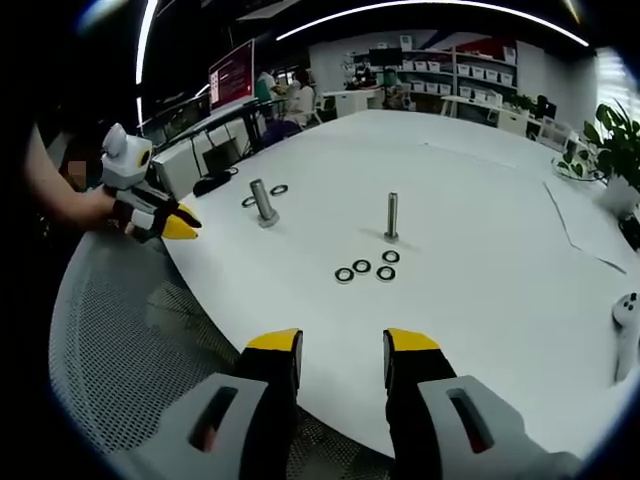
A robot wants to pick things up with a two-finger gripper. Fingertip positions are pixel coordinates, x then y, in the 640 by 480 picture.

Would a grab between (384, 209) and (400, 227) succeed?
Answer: Yes

